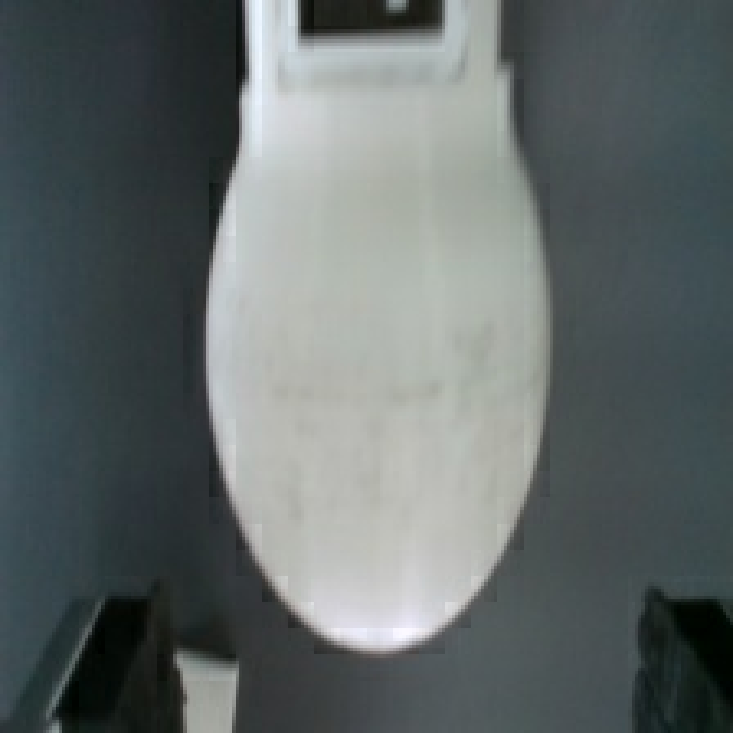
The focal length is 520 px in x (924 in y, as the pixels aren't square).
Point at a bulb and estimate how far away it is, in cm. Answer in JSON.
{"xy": [377, 315], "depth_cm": 6.8}
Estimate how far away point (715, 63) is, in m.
0.120
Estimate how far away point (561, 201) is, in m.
0.125
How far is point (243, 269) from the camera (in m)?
0.073
